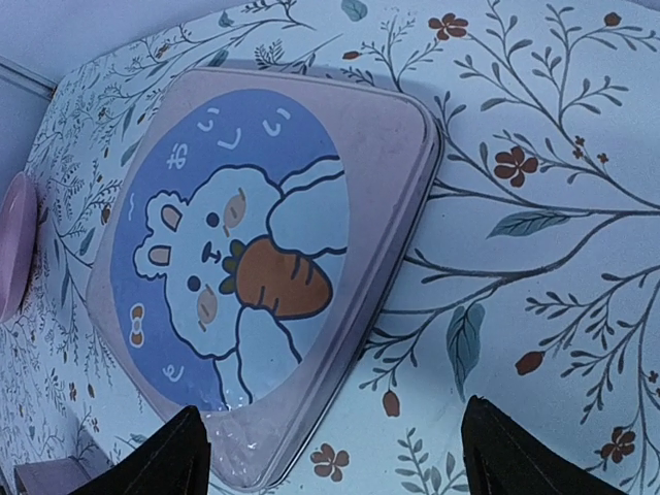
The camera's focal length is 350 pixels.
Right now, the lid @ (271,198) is 9.3 centimeters from the gripper tips.
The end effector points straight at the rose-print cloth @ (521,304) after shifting 6.1 centimeters to the right and 2.5 centimeters up.
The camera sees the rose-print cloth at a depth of 10.3 centimeters.
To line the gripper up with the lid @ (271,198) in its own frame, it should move 2.6 centimeters to the left and 4.3 centimeters up.
